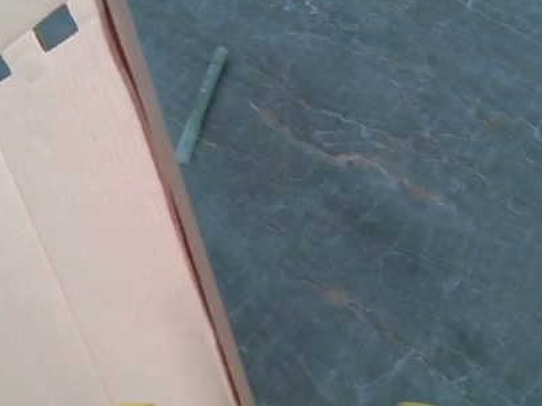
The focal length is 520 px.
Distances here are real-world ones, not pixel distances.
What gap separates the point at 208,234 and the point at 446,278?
17.5cm

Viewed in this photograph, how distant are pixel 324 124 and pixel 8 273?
0.959 feet

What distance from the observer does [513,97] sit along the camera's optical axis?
16.22 inches

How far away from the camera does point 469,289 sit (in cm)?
34.5

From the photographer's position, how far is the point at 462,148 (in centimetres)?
39.7

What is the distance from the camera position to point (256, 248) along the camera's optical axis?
0.38 meters

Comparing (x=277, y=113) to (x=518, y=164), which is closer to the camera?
(x=518, y=164)

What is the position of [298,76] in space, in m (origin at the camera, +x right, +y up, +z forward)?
(0.024, 0.109, 0.455)

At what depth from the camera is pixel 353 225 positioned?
14.99 inches

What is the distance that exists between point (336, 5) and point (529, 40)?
170 millimetres

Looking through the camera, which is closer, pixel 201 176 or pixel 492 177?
pixel 492 177

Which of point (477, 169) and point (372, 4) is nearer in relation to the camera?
point (477, 169)

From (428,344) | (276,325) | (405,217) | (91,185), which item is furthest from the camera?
(405,217)

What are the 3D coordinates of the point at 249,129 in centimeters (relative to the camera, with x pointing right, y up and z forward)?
(-1.8, 6.0, 43.6)

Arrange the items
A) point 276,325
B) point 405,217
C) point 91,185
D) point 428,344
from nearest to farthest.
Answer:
point 91,185 → point 428,344 → point 276,325 → point 405,217

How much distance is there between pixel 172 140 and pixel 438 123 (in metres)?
0.22

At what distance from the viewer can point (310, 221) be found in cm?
38.8

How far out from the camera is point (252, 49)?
1.568 ft

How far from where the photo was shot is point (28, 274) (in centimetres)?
17.9

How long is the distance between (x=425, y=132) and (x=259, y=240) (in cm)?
15.5

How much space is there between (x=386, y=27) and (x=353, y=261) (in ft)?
0.74

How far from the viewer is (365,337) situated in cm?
34.1

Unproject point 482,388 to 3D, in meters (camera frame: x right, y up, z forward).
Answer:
(0.132, -0.115, 0.315)
